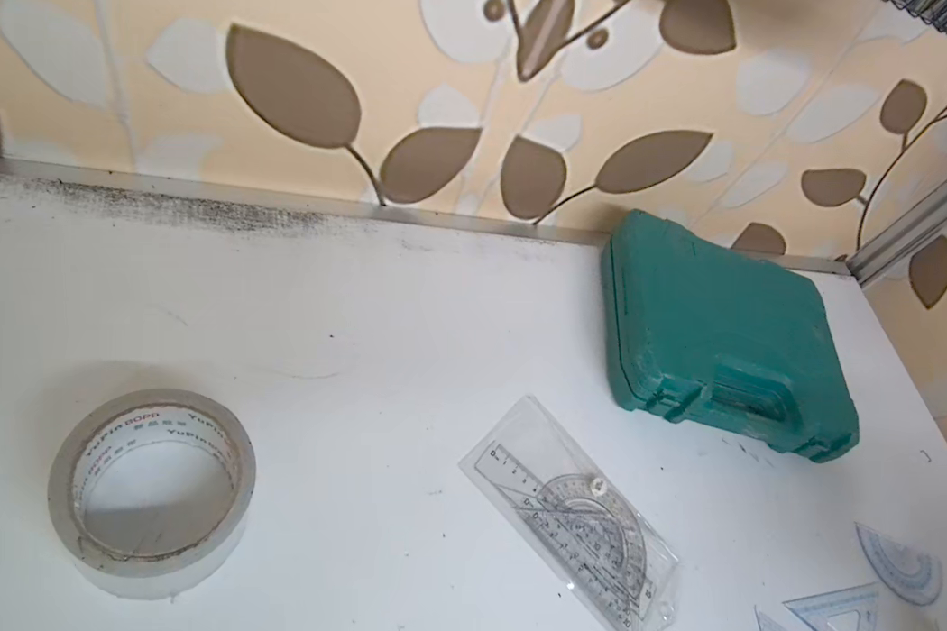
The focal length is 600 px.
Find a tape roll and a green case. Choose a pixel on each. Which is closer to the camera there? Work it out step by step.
Tape roll: at (153, 466), depth ≈ 36.0 cm
Green case: at (718, 326), depth ≈ 54.8 cm
Depths: 36.0 < 54.8
Closer: tape roll
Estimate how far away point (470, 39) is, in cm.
44.8
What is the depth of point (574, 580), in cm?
43.0
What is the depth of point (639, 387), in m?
0.50
